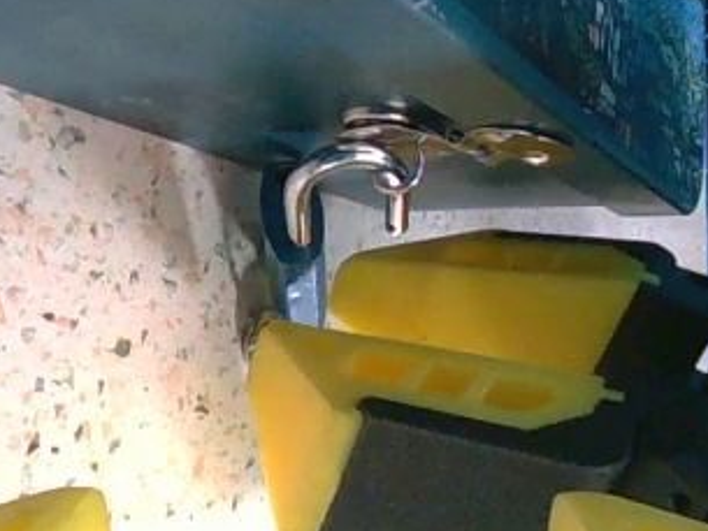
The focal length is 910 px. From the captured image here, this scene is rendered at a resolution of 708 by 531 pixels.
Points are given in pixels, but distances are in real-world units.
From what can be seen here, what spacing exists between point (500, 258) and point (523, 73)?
0.292ft

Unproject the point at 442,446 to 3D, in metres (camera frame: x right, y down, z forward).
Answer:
(0.012, 0.025, 0.130)

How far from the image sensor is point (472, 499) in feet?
0.430

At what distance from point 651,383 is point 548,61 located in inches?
3.53

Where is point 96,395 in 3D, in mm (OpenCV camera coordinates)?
(-42, 21, 148)

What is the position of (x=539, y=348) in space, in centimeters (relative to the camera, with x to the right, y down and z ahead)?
(3.8, 1.7, 18.8)

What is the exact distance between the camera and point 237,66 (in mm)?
110

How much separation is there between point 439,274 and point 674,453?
72mm

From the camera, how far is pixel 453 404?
5.45 inches

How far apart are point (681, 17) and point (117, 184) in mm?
115

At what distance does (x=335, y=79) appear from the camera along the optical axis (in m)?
0.112

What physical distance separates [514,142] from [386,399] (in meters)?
0.043

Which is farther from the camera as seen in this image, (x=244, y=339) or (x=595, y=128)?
(x=244, y=339)

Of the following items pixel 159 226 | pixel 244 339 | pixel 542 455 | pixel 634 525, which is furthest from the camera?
pixel 244 339

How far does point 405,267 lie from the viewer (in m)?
0.193

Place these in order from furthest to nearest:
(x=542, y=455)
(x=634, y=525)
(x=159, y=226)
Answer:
1. (x=159, y=226)
2. (x=542, y=455)
3. (x=634, y=525)

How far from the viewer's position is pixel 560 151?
0.134 m

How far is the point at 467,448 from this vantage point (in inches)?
5.06

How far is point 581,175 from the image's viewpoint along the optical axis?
149mm

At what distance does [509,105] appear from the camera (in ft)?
0.378

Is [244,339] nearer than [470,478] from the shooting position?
No

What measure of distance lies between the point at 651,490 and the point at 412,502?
1.32 inches

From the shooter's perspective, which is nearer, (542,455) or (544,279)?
(542,455)
